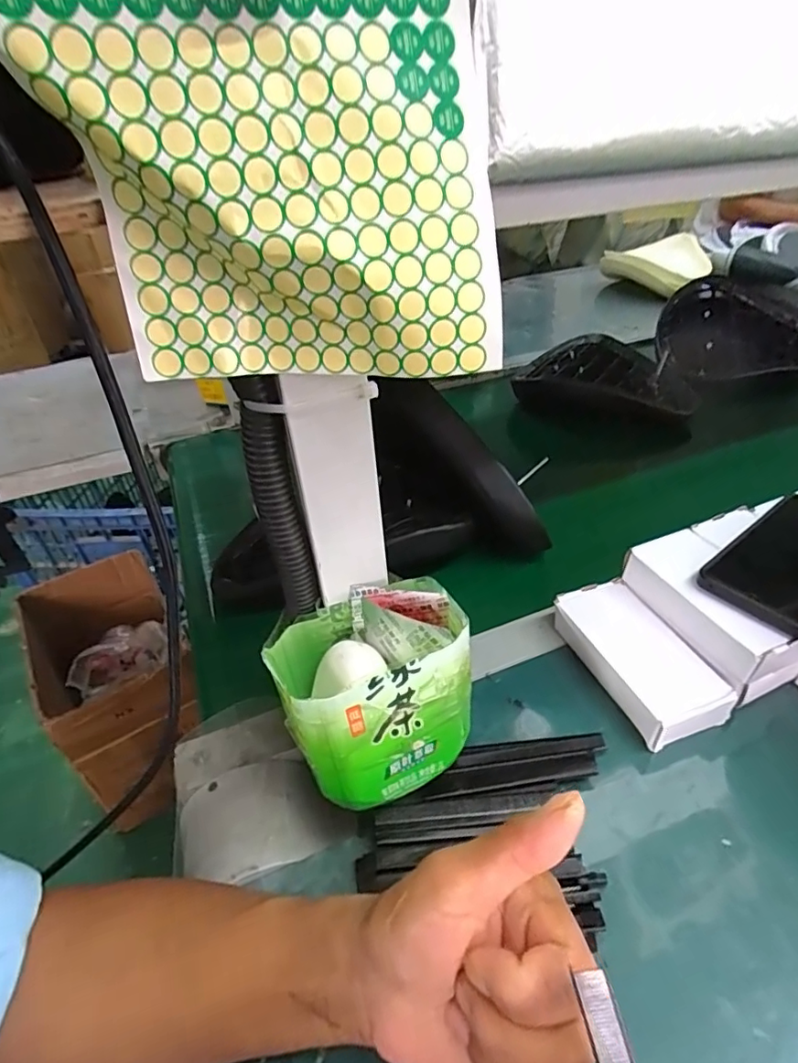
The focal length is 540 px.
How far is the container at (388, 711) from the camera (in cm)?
31.2
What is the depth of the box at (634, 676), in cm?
41.0
